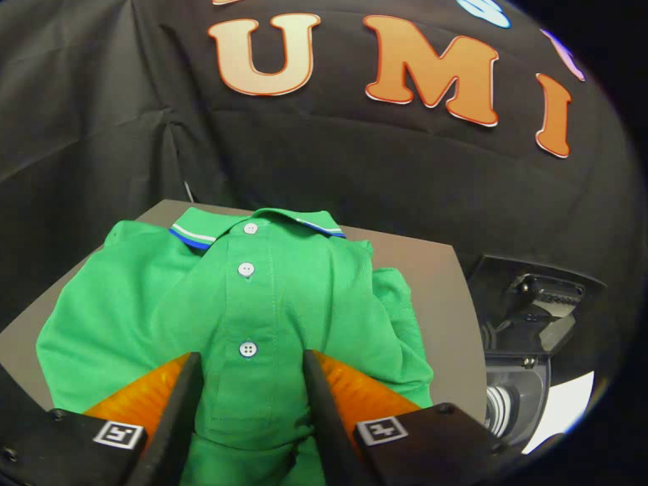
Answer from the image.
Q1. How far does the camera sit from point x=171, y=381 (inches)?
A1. 3.7 inches

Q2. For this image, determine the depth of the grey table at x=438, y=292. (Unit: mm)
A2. 240 millimeters

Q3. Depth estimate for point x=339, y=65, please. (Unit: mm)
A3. 621 millimeters

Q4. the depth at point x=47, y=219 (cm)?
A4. 47.7 centimeters

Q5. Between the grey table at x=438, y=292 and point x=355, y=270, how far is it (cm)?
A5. 11.5 centimeters

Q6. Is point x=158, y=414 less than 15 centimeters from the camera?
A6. yes

